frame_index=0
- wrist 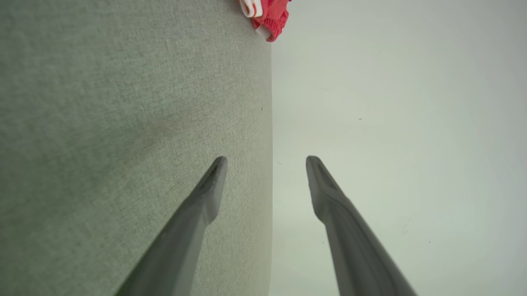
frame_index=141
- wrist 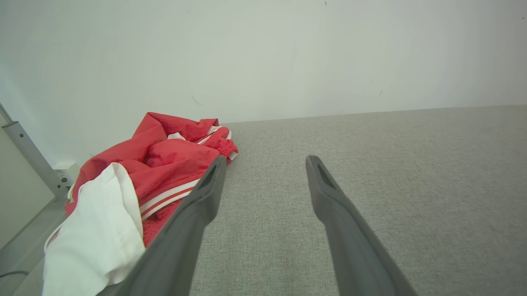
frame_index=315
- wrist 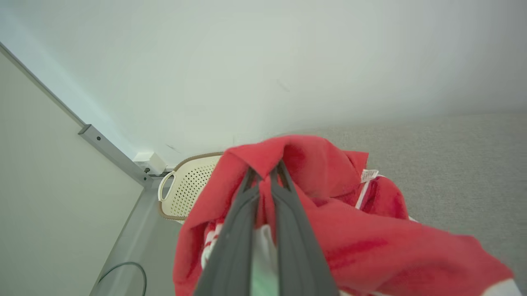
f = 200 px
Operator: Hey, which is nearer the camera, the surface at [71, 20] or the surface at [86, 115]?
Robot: The surface at [71, 20]
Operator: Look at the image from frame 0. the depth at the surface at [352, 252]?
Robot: 5.8 centimeters
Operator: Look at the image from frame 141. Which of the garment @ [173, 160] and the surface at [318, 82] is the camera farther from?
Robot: The surface at [318, 82]
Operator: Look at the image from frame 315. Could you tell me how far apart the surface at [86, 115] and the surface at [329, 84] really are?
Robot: 64.9 centimeters
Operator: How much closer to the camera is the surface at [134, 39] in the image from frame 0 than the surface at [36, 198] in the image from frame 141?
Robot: 50.6 centimeters
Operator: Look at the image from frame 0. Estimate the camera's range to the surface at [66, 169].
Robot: 7.7 centimeters
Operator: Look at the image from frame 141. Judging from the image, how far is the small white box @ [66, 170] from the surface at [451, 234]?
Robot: 101.2 centimeters
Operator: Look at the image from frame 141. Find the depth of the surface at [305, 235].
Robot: 19.2 centimeters
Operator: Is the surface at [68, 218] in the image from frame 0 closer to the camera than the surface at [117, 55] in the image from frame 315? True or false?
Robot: True
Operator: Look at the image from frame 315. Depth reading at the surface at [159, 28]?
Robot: 36.9 centimeters
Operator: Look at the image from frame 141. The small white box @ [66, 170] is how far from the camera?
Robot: 69.1 centimeters
